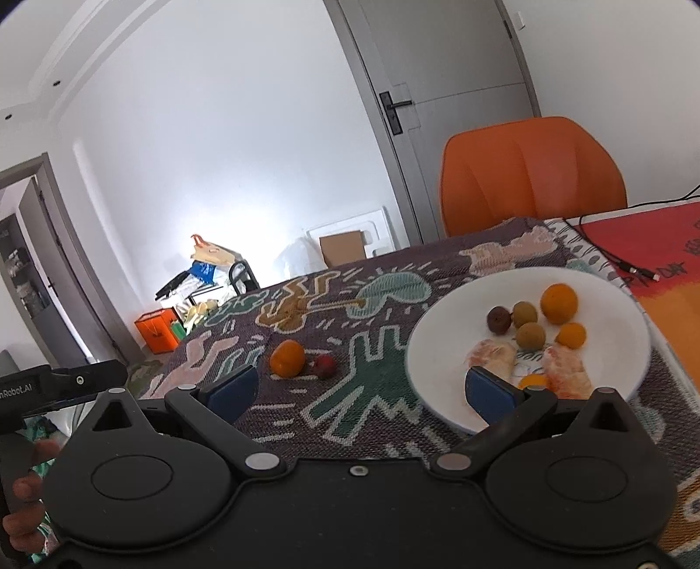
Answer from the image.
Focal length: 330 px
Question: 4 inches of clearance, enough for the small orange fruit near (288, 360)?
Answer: yes

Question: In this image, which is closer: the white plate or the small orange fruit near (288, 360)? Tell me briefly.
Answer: It's the white plate.

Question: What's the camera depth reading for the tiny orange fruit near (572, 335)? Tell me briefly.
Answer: Approximately 9.0 inches.

